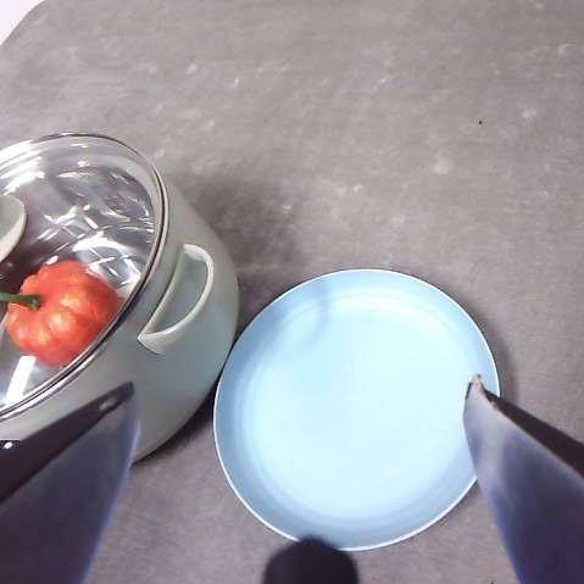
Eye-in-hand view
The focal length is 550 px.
how far ahead along the gripper direction is the plate @ <354, 409>
(in inches) Just the number. 8.7
Which vertical adjustment, up or down in the camera picture, aims the jaws straight at the plate @ <354, 409>? down
How far left or right of the fingertips is the plate @ <354, 409>? (in inches) Just the number. Use signs: + is right. 1.5
